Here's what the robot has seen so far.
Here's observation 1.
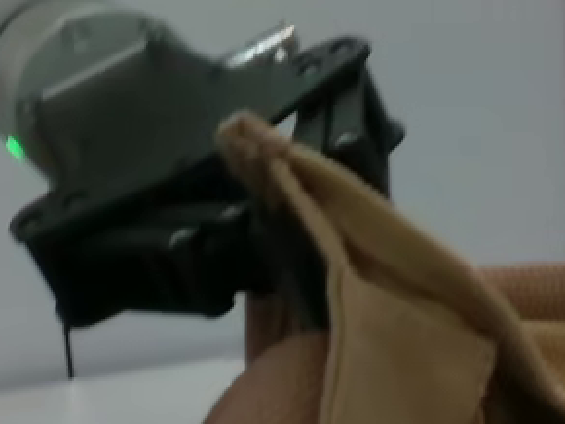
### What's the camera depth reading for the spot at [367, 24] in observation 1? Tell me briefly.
The camera is 876 mm from the spot at [367, 24] in observation 1.

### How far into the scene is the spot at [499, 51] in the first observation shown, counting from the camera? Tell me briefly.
I'd say 907 mm.

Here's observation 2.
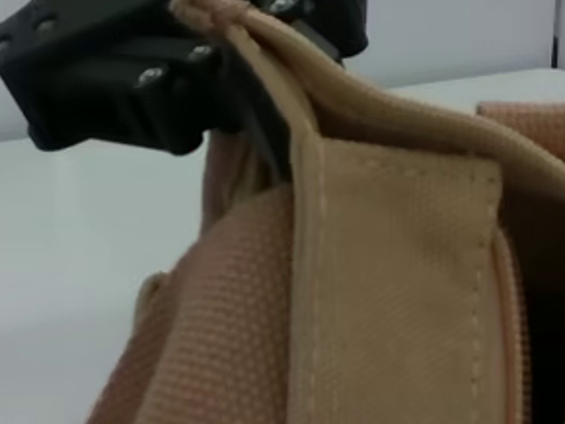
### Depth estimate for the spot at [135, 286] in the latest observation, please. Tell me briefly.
Maybe 685 mm.

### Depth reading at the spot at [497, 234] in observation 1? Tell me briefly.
Somewhere near 943 mm.

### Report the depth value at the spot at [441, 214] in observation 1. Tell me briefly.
Somewhere near 930 mm.

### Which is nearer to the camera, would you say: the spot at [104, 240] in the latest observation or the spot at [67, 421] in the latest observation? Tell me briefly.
It's the spot at [67, 421] in the latest observation.

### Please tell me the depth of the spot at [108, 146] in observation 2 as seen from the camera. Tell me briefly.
Somewhere near 848 mm.

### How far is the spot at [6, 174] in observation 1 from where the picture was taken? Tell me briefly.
Looks like 828 mm.

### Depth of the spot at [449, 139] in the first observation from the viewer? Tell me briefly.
It's 915 mm away.

